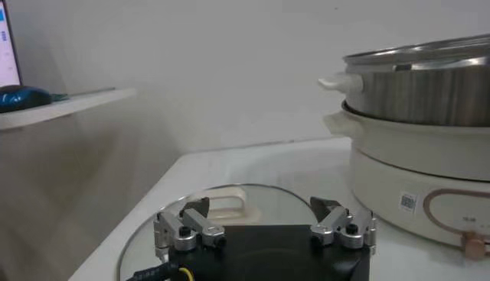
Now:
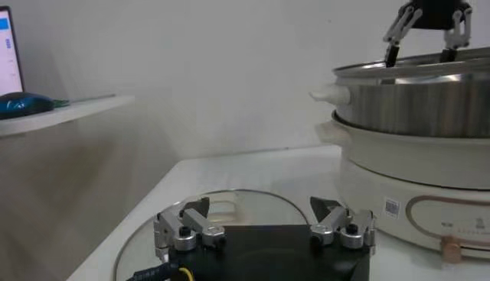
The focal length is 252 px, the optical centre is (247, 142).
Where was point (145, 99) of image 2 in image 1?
[145, 93]
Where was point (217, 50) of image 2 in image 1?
[219, 41]
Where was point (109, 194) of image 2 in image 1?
[112, 190]
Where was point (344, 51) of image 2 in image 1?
[350, 40]
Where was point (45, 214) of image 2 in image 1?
[47, 211]
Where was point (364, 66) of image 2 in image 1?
[376, 54]
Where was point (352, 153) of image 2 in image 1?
[364, 145]
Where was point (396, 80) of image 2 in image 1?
[413, 66]
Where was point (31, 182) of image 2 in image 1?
[33, 179]
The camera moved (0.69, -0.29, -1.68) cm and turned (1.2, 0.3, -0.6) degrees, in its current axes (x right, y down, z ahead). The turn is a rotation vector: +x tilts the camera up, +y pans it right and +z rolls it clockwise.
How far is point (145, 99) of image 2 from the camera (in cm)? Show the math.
Same point in image 1: (145, 93)
Lens distortion: small
With the camera's turn undone = (145, 93) rotated by (-1.2, -0.3, 0.6) degrees = (144, 97)
Shift in y = 97 - 99 = -2 px, too small to triangulate
Depth by eye ≈ 71.9 cm
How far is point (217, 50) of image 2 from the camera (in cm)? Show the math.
Same point in image 1: (219, 41)
Lens distortion: small
With the camera's turn undone = (219, 41) rotated by (-1.2, -0.3, 0.6) degrees = (219, 47)
Shift in y = 47 - 50 = -3 px, too small to triangulate
Depth by eye ≈ 66.2 cm
